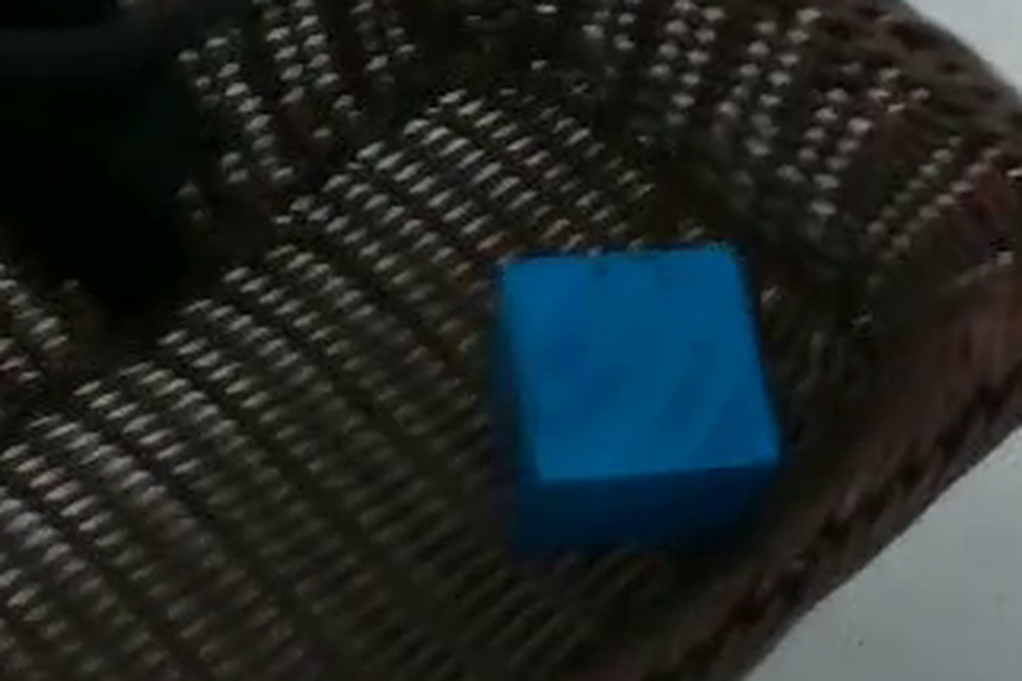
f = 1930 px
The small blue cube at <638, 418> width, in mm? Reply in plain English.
The small blue cube at <638, 418> is approximately 59mm in width.
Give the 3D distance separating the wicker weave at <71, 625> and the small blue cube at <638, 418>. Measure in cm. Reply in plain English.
In the real scene, the wicker weave at <71, 625> and the small blue cube at <638, 418> are separated by 14.3cm, point to point.
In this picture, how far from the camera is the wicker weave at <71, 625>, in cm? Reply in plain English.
From the lens, the wicker weave at <71, 625> is about 46.5cm away.
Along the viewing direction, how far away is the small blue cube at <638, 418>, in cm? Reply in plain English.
The small blue cube at <638, 418> lies at roughly 42.5cm from the camera.
